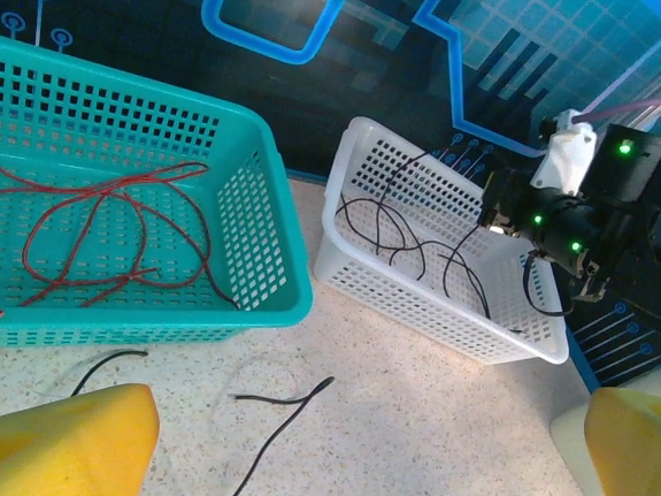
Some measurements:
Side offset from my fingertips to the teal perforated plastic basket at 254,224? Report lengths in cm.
left by 11.5
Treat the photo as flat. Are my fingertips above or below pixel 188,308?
below
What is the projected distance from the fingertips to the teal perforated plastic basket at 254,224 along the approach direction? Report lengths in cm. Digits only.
33.6
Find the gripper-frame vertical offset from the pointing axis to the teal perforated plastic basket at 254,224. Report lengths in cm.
down by 11.0
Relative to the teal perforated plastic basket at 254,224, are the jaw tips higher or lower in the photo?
lower
